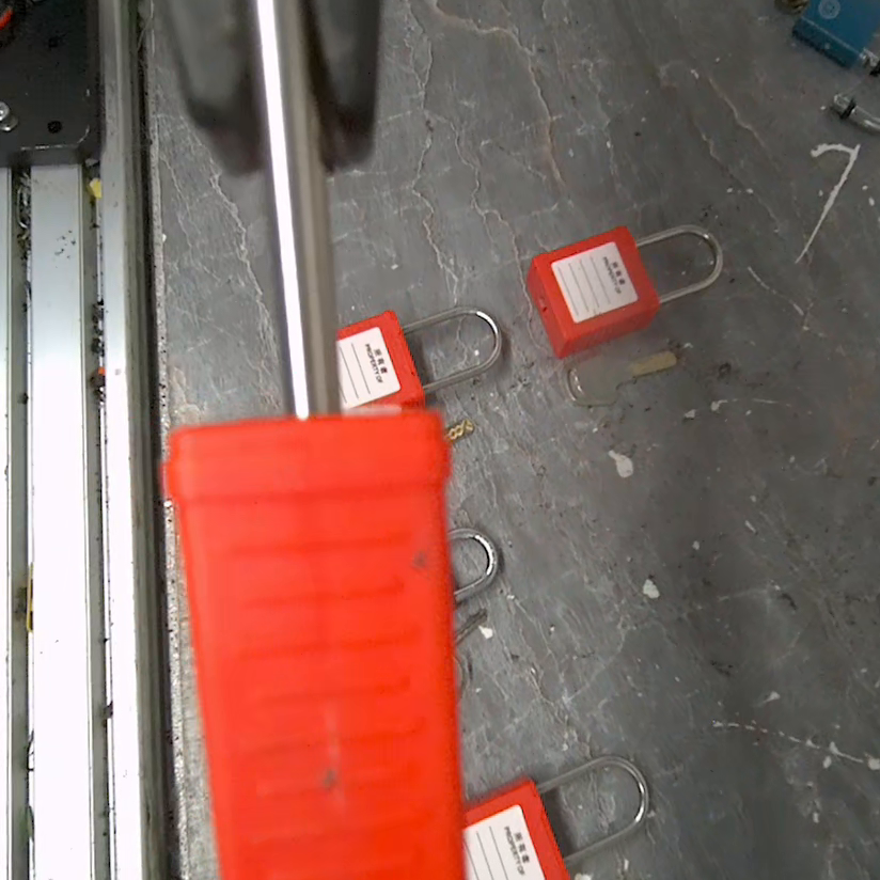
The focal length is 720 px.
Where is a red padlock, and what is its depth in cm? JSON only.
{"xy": [594, 294], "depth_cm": 30.6}
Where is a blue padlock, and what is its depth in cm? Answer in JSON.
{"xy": [844, 14], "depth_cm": 34.9}
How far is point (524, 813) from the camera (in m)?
0.266
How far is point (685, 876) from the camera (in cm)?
28.5
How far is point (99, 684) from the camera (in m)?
0.286
